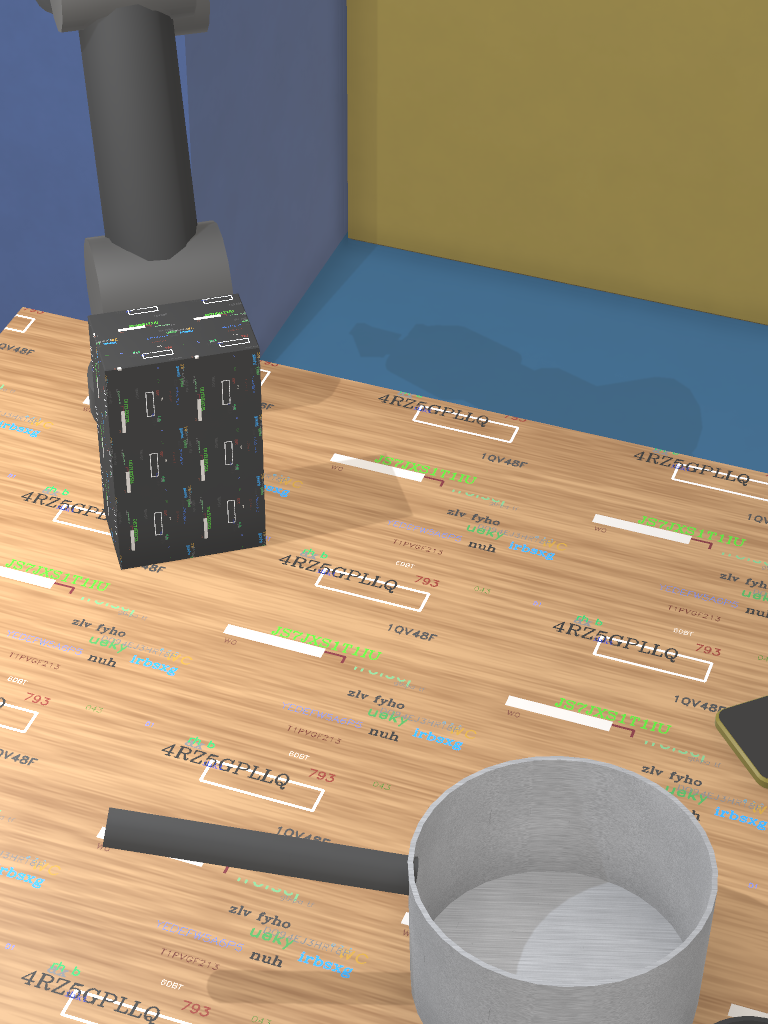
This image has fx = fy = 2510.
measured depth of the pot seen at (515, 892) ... 1.49 m.
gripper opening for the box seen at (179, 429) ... 0.11 m.
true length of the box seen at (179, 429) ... 0.18 m.
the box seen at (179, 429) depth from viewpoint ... 1.65 m.
